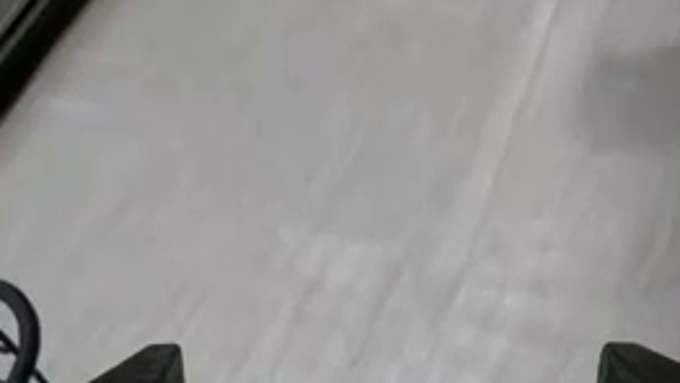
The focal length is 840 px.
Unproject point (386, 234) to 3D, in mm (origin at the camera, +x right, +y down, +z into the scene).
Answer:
(19, 18, 351)

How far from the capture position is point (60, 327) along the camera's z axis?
355 millimetres

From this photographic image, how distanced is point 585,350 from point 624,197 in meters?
0.07

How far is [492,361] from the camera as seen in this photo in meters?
0.31

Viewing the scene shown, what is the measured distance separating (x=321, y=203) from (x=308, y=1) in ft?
0.42

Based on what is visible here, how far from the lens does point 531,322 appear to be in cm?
31.6

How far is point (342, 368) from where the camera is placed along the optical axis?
32.0 centimetres

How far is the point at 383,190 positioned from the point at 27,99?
0.674ft

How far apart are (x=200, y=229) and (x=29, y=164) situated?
10.7 centimetres

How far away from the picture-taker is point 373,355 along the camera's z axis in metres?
0.32

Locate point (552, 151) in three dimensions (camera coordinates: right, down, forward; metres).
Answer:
(0.089, -0.016, 0.359)

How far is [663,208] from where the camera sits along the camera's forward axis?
0.33 metres

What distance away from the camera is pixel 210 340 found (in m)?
0.34

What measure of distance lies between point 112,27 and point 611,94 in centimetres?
26.3

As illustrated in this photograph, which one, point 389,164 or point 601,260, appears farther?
point 389,164

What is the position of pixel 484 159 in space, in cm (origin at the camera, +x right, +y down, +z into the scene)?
(6.2, -1.3, 36.4)

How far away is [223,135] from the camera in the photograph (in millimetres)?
400

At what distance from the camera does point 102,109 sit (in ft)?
1.40

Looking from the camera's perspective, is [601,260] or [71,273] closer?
[601,260]

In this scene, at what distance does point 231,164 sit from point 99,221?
0.07m
